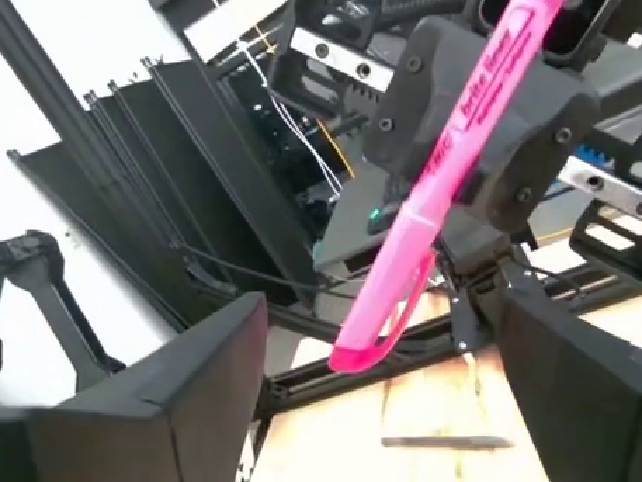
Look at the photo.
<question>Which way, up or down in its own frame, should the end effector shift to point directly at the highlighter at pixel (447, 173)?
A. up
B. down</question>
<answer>A. up</answer>
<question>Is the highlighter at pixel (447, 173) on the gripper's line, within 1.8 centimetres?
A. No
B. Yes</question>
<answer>A. No</answer>
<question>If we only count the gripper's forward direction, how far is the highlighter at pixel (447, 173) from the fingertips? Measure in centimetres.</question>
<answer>1.1 centimetres</answer>
